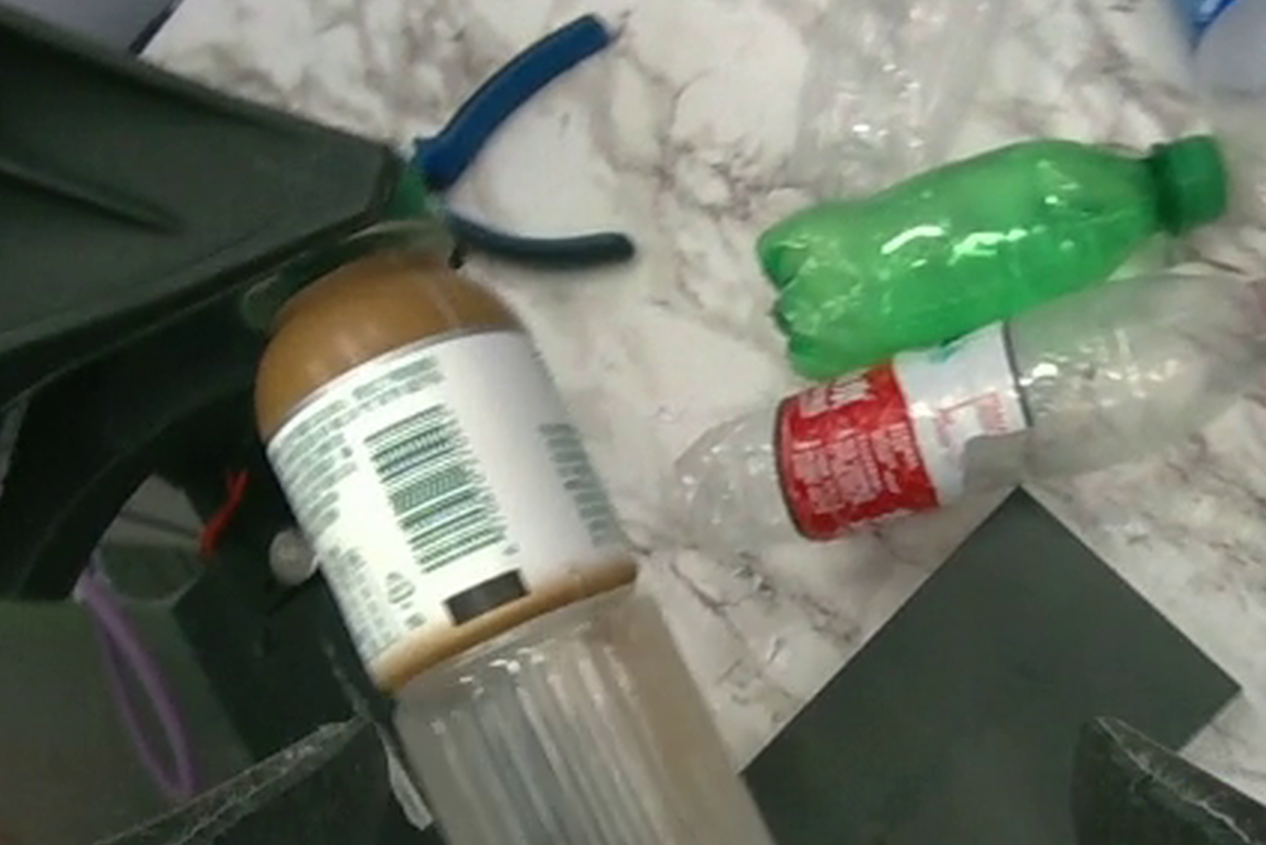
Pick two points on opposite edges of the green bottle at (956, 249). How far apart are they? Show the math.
Physical size ≈ 15.7 cm
Endpoints: (775, 306), (1222, 167)
Apparent size = √((1222 − 775)² + (306 − 167)²) = 468 px
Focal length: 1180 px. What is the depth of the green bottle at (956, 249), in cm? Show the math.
Distance = focal length × physical size / apparent size = 1180 × 15.7 / 468 = 39.6 cm
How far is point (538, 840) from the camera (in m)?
0.19
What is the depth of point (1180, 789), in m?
0.11
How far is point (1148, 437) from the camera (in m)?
0.37
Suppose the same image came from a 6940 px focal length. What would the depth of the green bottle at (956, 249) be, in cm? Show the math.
Distance = focal length × physical size / apparent size = 6940 × 15.7 / 468 = 232.8 cm
